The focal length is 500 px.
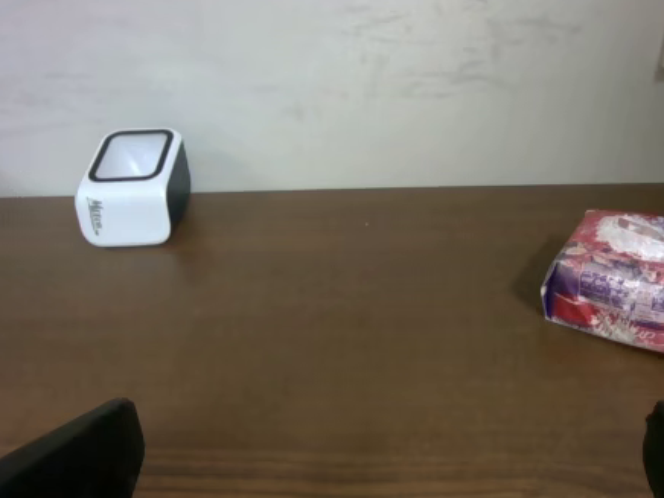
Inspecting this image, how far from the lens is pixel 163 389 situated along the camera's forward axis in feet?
1.146

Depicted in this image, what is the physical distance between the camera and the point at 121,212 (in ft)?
1.715

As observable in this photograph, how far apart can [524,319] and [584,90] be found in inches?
13.02

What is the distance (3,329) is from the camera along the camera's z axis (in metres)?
0.428

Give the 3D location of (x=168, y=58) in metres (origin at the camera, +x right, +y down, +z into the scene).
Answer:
(-0.186, -0.219, 0.587)

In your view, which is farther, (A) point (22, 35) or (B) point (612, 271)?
(A) point (22, 35)

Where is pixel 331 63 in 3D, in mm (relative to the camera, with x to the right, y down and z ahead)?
(0, -215, 572)

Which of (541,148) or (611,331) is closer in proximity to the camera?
(611,331)

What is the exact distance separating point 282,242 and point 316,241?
0.034 m

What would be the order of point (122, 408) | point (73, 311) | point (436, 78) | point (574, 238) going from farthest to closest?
point (436, 78) > point (73, 311) > point (574, 238) > point (122, 408)

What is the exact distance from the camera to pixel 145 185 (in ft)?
1.697

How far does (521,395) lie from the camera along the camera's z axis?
31.2 cm

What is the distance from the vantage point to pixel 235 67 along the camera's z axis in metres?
0.585

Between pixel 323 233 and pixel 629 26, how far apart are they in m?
0.410

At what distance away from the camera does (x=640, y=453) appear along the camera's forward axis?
10.48 inches

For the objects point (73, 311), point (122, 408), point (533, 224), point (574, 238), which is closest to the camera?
point (122, 408)

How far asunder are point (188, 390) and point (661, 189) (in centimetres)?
58.7

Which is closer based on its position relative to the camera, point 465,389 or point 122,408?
point 122,408

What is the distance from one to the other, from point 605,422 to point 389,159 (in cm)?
40.8

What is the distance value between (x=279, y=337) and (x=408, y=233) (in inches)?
7.83

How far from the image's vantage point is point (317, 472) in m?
0.280

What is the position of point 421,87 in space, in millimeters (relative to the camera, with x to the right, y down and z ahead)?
(105, -190, 572)

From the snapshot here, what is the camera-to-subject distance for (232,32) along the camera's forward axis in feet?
1.862
